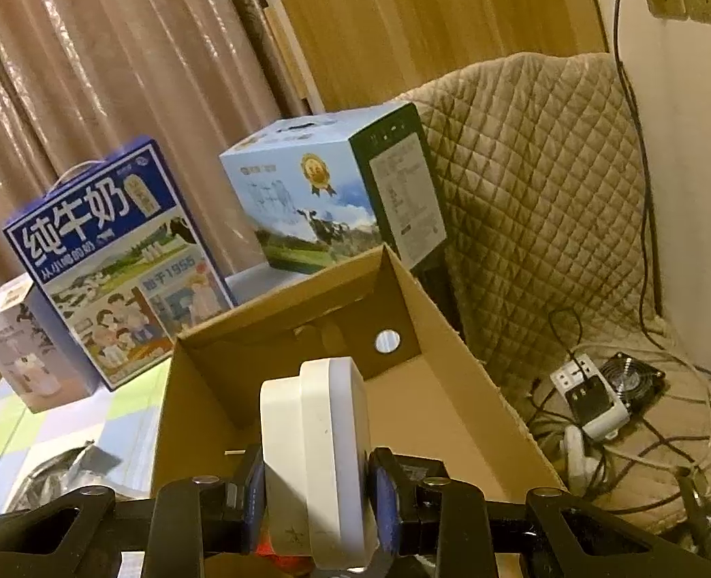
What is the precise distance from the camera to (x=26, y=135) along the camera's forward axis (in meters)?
1.361

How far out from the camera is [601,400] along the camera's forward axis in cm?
70.6

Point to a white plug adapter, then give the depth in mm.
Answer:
(320, 459), 123 mm

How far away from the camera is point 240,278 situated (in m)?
0.823

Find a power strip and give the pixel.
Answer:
(592, 397)

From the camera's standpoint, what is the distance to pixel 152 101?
4.823ft

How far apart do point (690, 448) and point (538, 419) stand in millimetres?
261

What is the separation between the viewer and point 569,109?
2.400 ft

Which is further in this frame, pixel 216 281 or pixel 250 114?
pixel 250 114

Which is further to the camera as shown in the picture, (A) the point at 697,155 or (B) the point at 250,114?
(B) the point at 250,114

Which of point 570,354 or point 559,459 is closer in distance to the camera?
point 559,459

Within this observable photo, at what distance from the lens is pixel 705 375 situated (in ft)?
2.393

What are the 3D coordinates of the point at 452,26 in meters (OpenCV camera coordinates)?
(0.154, -0.406, 0.707)

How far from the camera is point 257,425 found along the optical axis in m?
0.504

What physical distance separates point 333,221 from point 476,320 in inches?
12.43

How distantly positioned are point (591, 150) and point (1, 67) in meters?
1.679

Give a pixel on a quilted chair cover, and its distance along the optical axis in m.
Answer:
(524, 193), 0.772 m

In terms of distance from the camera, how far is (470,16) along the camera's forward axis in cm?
70.1

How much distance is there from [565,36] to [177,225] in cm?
68.2

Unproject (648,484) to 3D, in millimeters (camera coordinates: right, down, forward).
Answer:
(426, 266, 607)
